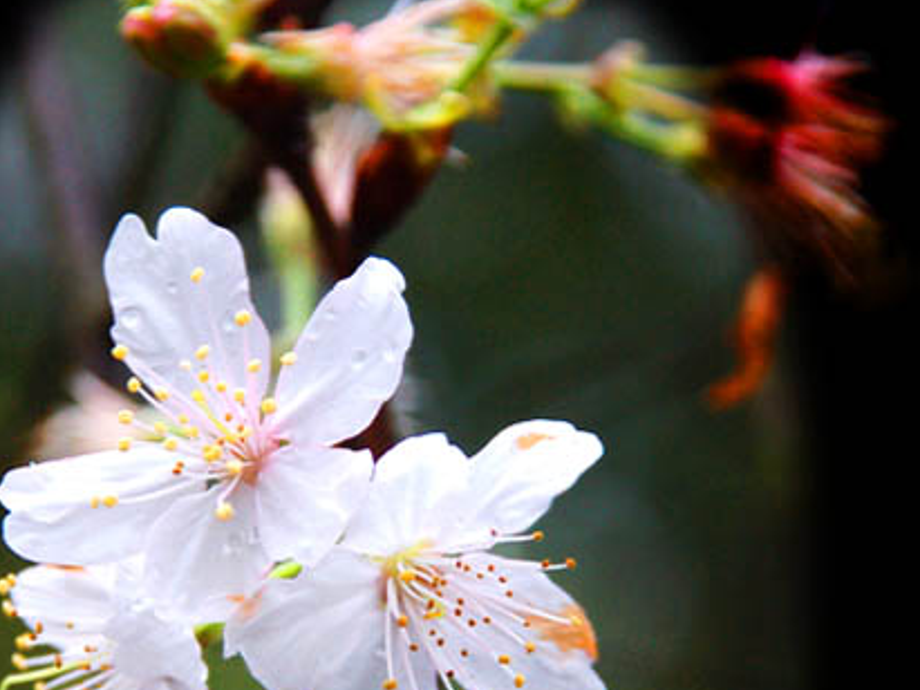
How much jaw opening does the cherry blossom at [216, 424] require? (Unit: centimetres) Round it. 3
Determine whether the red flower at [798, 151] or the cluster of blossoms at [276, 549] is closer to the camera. cluster of blossoms
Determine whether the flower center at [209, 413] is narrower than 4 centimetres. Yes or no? Yes
